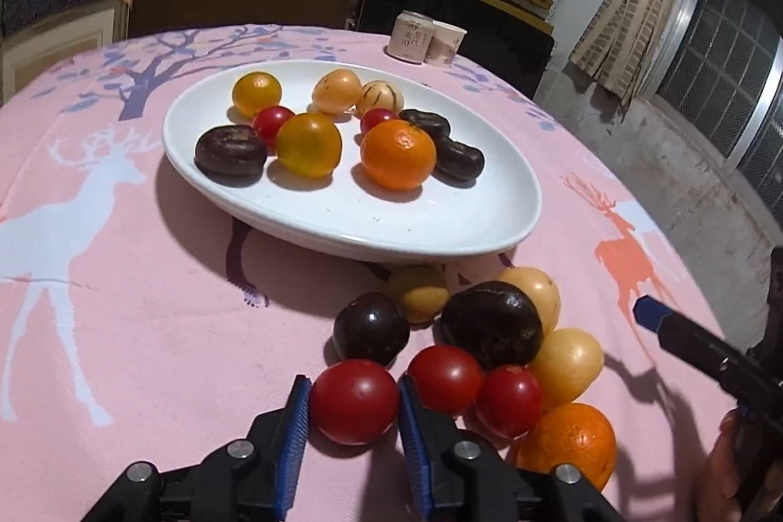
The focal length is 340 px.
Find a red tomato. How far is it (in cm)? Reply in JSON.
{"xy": [353, 399], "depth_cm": 10.5}
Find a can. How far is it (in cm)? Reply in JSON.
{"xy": [412, 34], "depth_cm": 40.9}
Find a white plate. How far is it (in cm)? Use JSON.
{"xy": [347, 218], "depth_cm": 17.5}
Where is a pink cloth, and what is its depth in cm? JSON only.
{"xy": [103, 341], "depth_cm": 11.4}
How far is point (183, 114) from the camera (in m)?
0.172
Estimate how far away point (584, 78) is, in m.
1.076
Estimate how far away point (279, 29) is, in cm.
43.5
